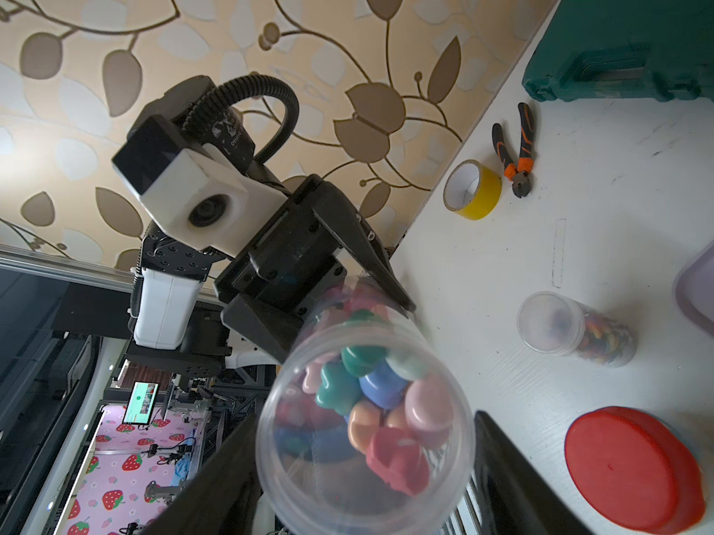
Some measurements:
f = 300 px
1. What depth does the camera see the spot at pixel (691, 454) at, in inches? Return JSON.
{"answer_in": 7.6}
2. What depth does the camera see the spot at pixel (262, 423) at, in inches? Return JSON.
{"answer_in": 3.4}
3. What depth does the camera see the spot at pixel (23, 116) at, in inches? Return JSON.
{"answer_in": 20.7}
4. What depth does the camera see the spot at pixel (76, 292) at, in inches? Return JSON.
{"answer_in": 31.0}
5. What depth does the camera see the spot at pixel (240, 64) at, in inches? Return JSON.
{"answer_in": 21.0}
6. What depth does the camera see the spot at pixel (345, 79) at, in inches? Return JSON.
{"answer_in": 22.6}
